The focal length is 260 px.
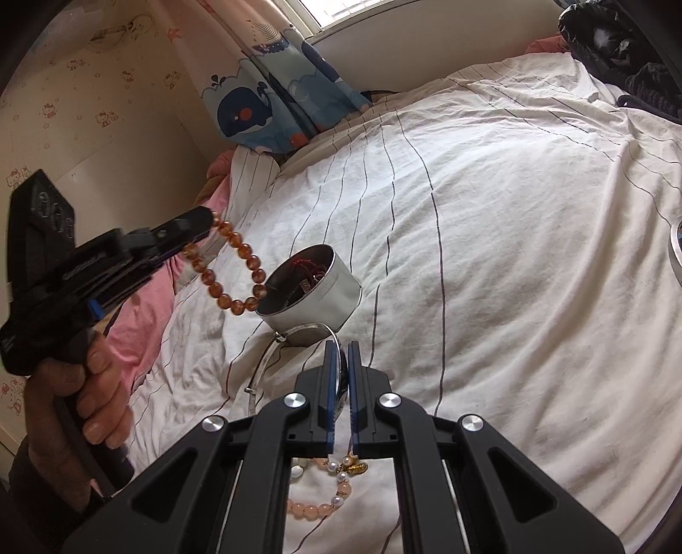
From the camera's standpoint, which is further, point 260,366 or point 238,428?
point 260,366

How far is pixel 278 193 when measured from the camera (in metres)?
0.734

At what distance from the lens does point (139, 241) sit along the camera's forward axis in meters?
0.108

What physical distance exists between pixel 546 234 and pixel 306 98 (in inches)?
37.06

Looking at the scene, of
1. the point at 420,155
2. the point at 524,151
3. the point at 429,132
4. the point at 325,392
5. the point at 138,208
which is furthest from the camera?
the point at 138,208

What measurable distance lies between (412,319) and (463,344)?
1.64 inches

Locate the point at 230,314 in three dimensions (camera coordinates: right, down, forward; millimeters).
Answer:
(-140, 35, 307)

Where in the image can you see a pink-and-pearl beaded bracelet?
(320, 502)

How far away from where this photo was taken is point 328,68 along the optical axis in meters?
0.684

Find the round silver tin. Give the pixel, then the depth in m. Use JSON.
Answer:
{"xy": [314, 293], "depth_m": 0.214}

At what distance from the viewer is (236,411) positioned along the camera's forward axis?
0.711 ft

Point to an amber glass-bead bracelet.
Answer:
(238, 277)

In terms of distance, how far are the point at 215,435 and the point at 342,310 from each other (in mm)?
177

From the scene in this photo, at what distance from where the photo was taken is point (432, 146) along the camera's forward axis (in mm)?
415

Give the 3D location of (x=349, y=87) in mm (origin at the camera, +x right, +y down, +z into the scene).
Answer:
(23, -702, 732)

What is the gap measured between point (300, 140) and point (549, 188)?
0.884 metres

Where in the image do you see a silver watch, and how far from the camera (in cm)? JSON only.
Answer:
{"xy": [270, 351], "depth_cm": 24.6}

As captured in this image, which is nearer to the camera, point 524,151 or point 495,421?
point 495,421

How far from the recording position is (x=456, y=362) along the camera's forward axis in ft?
0.481

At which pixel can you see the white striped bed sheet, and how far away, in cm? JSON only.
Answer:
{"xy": [489, 239], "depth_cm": 17.7}

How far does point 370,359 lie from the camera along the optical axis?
18.3cm

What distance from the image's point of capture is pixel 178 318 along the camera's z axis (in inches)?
17.25
